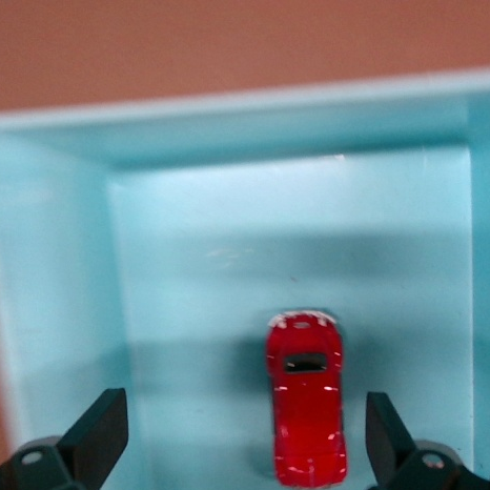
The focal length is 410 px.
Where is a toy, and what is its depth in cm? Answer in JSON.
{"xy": [303, 341], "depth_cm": 23.2}
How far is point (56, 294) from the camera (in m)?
0.19
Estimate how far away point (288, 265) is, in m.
0.25
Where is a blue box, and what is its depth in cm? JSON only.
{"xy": [429, 209], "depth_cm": 24.3}
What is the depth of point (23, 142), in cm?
16.9
